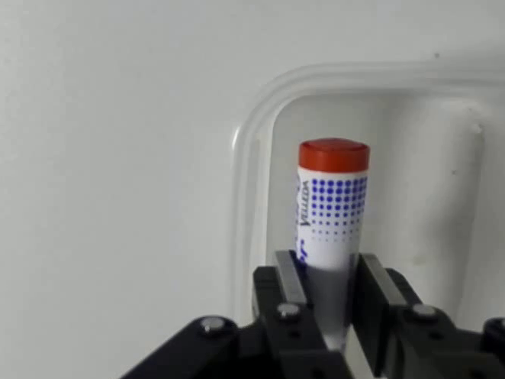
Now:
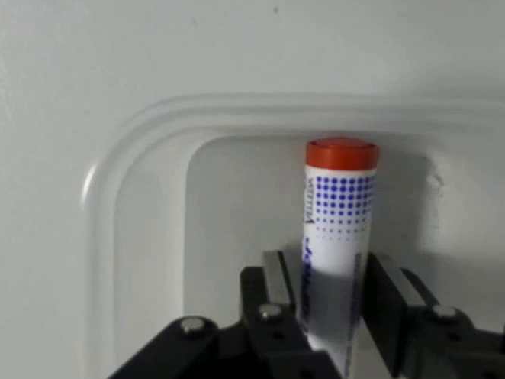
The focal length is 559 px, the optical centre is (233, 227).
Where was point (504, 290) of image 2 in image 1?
out of view
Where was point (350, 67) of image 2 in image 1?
[416, 33]
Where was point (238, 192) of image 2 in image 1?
[317, 136]
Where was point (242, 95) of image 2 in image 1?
[326, 55]
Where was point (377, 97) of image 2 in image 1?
[436, 58]
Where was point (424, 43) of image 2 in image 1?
[477, 15]
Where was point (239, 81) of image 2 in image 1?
[324, 44]
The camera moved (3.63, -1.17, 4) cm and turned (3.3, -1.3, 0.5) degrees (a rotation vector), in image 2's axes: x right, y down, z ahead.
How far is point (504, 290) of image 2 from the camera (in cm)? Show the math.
In image 1: out of view, so can't triangulate
Depth by eye ≈ 18.4 cm
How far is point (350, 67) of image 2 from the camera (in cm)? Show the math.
In image 1: (416, 33)
Lens distortion: small
With the camera's turn undone = (416, 33) rotated by (-3.3, 1.3, -0.5) degrees = (425, 65)
Parallax in x = 425 - 350 = 75 px
Pixels from centre = 425 - 233 = 192 px
Depth = (focal length · move right - pixels from centre · move ahead) / parallax = (559 · 3.63 - 192 · 4) / 75 = (2029.17 - 768) / 75 = 1261.17 / 75 = 16.8 cm
